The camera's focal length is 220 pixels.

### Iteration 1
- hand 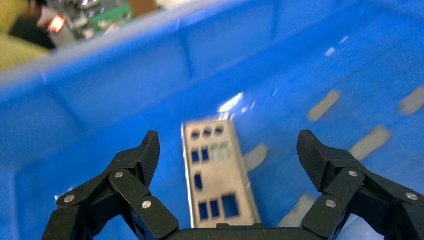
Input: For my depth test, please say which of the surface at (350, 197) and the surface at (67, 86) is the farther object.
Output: The surface at (67, 86).
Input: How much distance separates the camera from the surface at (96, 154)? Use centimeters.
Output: 20.3 cm.
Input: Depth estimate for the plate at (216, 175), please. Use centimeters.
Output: 17.6 cm.

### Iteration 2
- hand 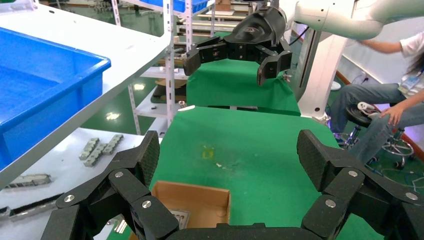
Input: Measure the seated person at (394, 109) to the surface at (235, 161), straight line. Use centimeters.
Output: 142.9 cm.
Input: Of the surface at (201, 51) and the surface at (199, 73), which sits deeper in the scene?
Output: The surface at (199, 73).
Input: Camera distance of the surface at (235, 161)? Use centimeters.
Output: 65.4 cm.
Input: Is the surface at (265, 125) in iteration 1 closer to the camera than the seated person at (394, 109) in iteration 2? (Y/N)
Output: Y.
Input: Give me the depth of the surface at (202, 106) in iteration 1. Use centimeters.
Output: 23.0 cm.
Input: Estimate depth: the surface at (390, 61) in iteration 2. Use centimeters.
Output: 237.8 cm.
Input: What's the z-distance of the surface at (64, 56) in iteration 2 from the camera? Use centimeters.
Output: 38.4 cm.
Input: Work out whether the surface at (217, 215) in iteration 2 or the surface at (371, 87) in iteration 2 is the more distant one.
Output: The surface at (371, 87) in iteration 2.
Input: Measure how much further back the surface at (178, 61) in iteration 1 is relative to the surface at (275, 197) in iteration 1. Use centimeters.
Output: 5.4 cm.
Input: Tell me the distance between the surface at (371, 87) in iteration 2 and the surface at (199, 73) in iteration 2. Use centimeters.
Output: 149.4 cm.
